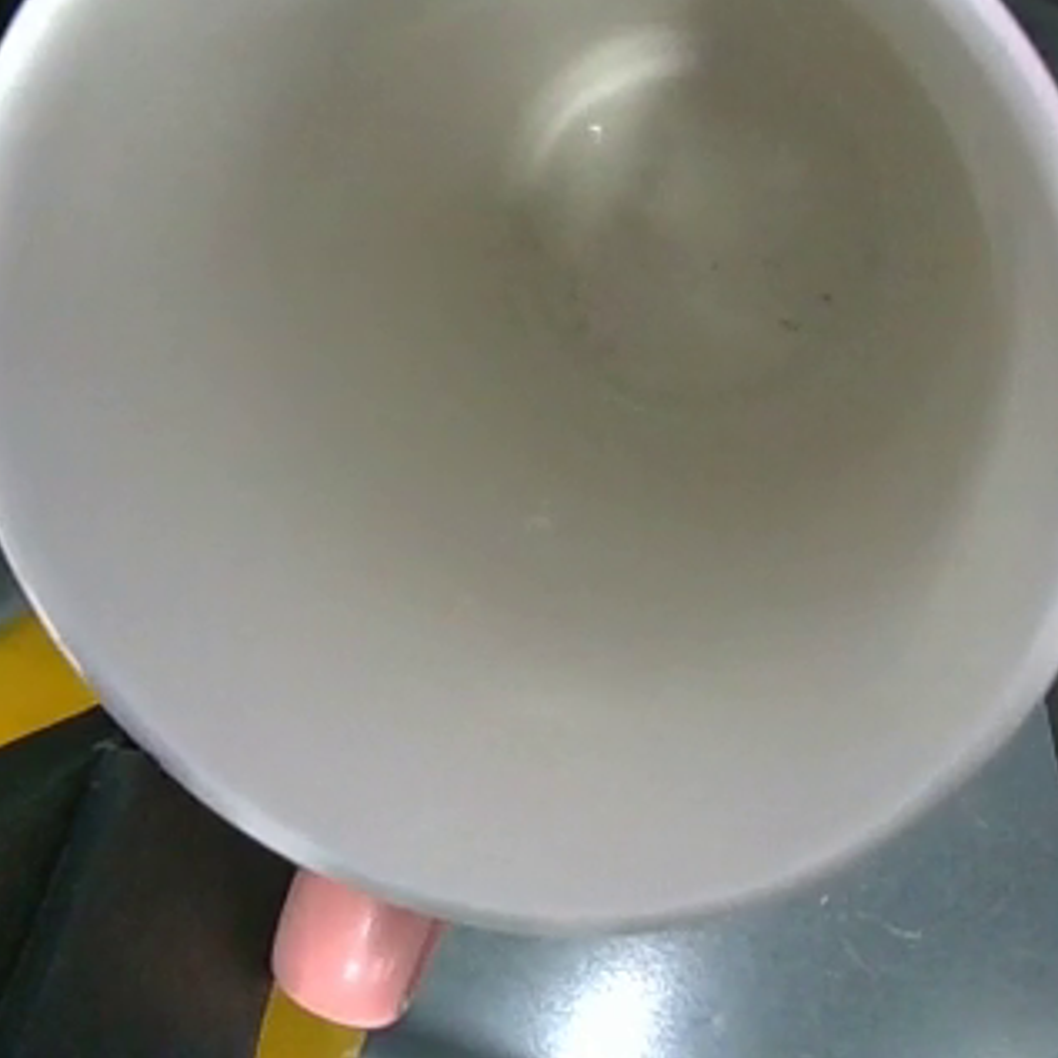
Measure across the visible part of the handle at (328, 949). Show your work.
Real span ≈ 1.3 cm
Endpoints: (278, 930), (415, 983)
Span in pixels = √((415 - 278)² + (983 - 930)²) = 147 px
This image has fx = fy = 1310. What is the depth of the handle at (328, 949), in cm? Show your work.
Distance from the camera = focal length · real span / span in pixels = 1310 · 1.3 / 147 = 11.6 cm
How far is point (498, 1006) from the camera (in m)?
0.231
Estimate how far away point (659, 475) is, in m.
0.157
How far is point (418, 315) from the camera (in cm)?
14.4
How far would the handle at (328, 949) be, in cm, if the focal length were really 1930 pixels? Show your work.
Distance from the camera = focal length · real span / span in pixels = 1930 · 1.3 / 147 = 17.1 cm
